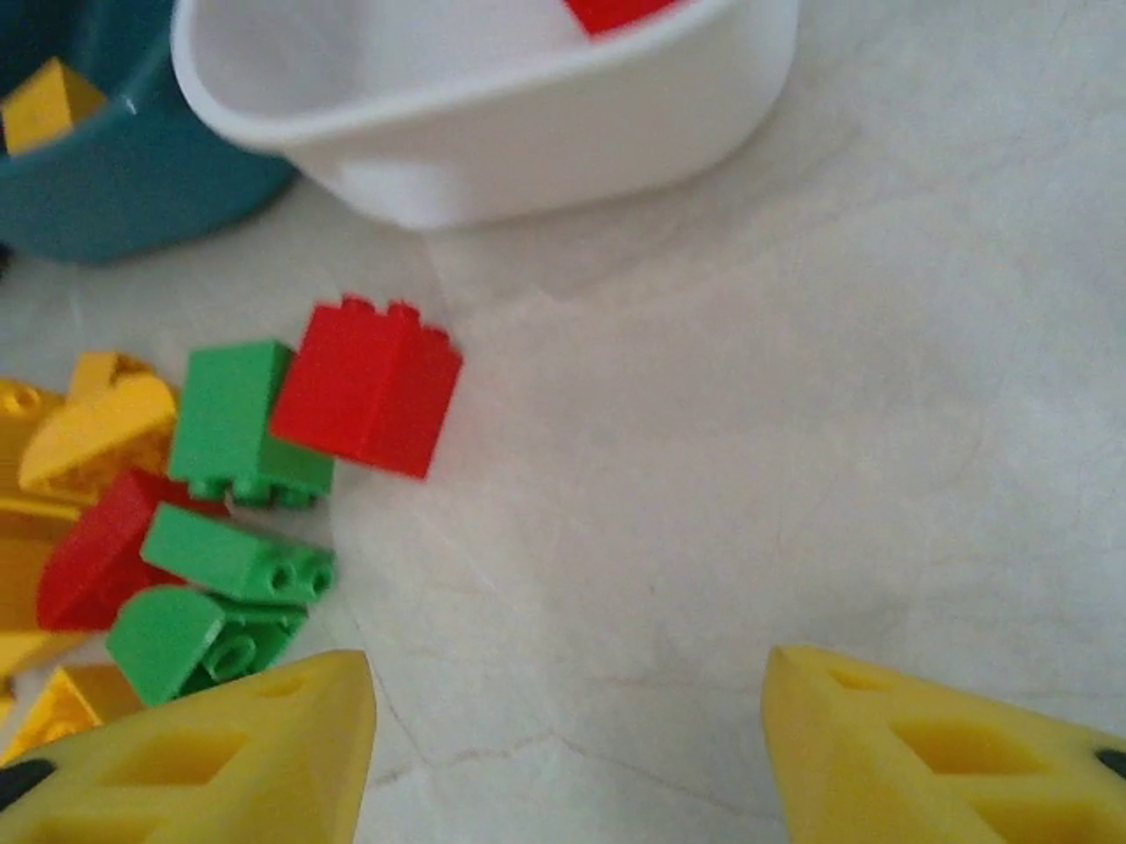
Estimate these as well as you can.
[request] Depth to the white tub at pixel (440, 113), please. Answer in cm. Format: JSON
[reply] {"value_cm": 14.3}
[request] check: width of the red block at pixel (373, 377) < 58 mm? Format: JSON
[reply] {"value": true}
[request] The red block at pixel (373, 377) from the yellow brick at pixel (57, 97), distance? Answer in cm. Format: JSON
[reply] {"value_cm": 19.9}
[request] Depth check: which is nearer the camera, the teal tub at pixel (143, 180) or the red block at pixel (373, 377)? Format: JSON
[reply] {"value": "red block"}
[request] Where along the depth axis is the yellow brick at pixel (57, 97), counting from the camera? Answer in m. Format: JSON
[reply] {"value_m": 0.258}
